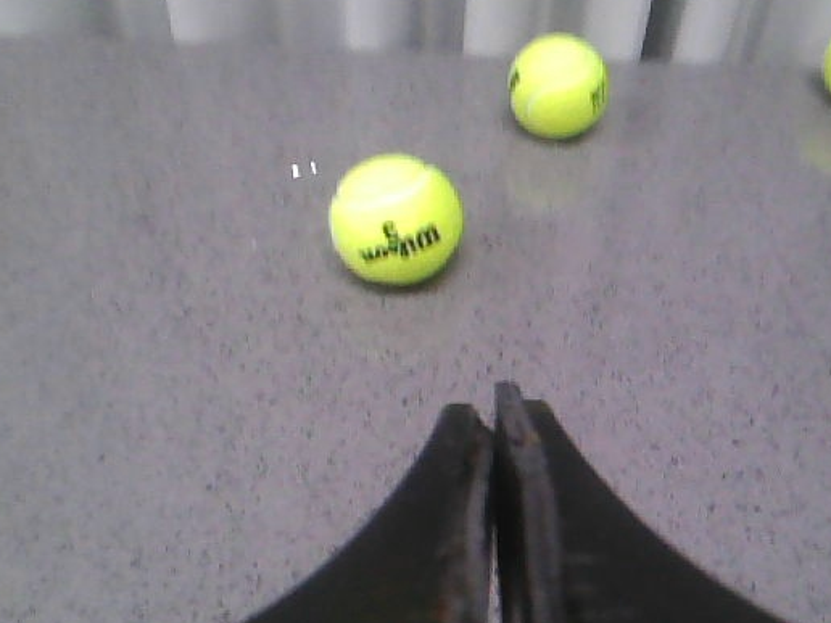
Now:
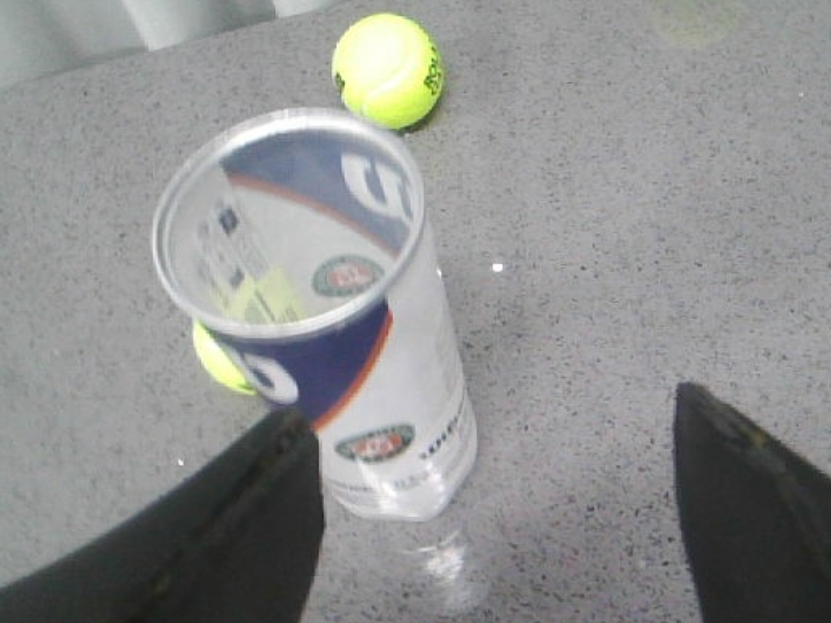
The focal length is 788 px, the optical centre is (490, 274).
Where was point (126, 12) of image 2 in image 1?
[343, 4]
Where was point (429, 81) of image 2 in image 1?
[595, 96]
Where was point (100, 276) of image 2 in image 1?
[251, 175]
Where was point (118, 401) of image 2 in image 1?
[233, 265]
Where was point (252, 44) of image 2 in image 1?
[436, 60]
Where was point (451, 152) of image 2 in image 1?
[595, 169]
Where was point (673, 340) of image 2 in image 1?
[788, 357]
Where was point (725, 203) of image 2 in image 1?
out of view
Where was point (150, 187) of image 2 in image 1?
[317, 128]
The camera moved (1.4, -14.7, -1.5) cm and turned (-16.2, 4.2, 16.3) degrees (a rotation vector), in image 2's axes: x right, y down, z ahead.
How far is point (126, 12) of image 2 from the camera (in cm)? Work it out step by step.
Match in image 1: (343, 4)
Lens distortion: small
With the camera's turn undone = (343, 4) rotated by (16.2, -4.2, -16.3) degrees = (139, -212)
Shift in y = -212 - 12 = -224 px
Pixels from centre = -212 - 274 = -486 px
Depth = (focal length * move down - pixels from centre * move ahead) / shift = (788 * (-14.7) - (-486) * (-1.5)) / (-224) = (-11583.6 - 729) / (-224) = -12312.6 / (-224) = 55.0 cm
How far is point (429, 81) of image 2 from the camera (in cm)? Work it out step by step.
Match in image 1: (595, 96)
Lens distortion: small
With the camera's turn undone = (595, 96) rotated by (16.2, -4.2, -16.3) degrees = (452, -174)
Shift in y = -174 - 81 = -255 px
Pixels from centre = -174 - 274 = -448 px
Depth = (focal length * move down - pixels from centre * move ahead) / shift = (788 * (-14.7) - (-448) * (-1.5)) / (-255) = (-11583.6 - 672) / (-255) = -12255.6 / (-255) = 48.1 cm
